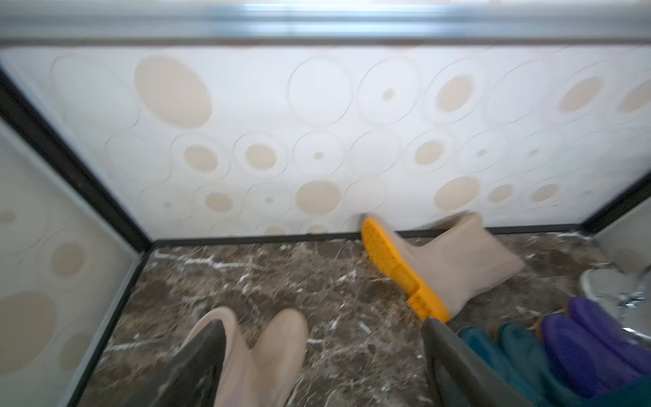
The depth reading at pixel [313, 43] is 31.5 cm.
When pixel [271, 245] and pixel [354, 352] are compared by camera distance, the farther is pixel [271, 245].
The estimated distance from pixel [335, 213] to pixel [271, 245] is 17.1 cm.
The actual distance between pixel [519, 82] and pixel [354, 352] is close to 51.2 cm.
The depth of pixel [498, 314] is 46.3 cm.
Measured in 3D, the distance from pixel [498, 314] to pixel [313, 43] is 57.8 cm.
